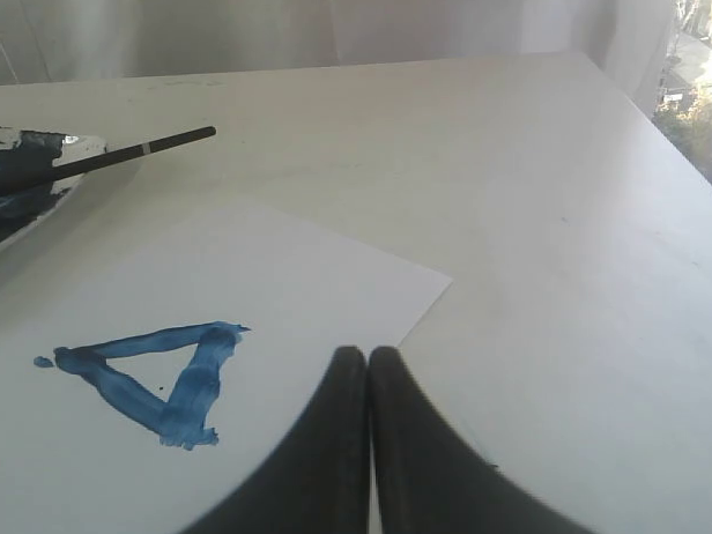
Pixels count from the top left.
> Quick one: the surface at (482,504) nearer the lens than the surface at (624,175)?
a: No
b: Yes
b: Yes
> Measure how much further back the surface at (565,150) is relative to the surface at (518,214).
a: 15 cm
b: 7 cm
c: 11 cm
b: 7 cm
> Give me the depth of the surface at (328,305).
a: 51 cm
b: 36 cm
b: 36 cm
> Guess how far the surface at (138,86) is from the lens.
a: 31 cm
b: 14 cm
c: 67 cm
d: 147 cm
c: 67 cm
